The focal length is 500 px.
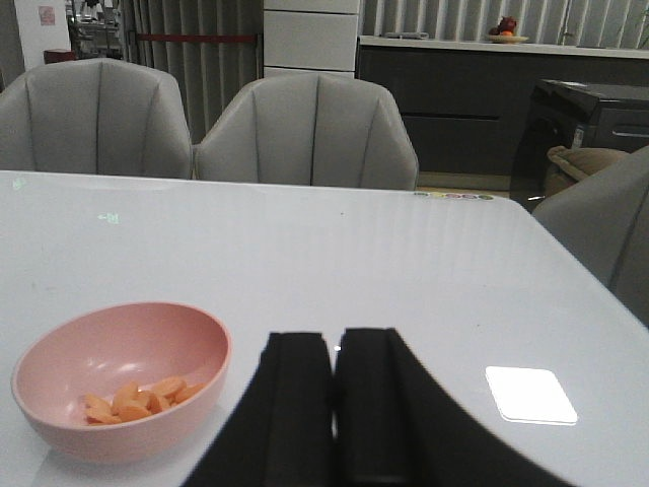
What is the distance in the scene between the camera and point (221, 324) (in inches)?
14.68

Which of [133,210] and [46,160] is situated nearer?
[133,210]

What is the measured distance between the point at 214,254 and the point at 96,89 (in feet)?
2.50

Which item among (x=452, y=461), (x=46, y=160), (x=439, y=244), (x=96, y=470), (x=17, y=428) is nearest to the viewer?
(x=452, y=461)

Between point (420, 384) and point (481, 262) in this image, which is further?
point (481, 262)

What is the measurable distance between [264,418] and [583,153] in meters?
1.72

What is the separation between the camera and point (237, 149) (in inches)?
43.95

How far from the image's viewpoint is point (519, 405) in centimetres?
39.4

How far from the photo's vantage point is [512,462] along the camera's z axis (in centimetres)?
7.0

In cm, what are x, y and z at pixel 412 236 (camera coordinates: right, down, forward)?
(12.7, 0.7, 69.7)

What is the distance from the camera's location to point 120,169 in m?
1.17

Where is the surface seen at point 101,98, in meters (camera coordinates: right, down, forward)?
(-0.509, -0.308, 1.167)

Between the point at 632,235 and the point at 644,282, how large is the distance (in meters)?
0.07

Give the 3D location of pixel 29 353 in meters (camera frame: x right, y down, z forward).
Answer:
(-0.192, 0.080, 0.332)

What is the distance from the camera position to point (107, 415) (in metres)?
0.35

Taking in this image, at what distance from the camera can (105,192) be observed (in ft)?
2.65

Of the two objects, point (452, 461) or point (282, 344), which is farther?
point (282, 344)

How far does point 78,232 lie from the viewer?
661mm

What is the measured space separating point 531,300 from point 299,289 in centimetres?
25.4

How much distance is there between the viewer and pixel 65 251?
1.996 feet

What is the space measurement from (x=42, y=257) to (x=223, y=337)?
345 mm

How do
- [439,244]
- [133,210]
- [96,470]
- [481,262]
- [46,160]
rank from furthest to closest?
1. [46,160]
2. [133,210]
3. [439,244]
4. [481,262]
5. [96,470]

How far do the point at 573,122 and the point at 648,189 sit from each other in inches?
45.43
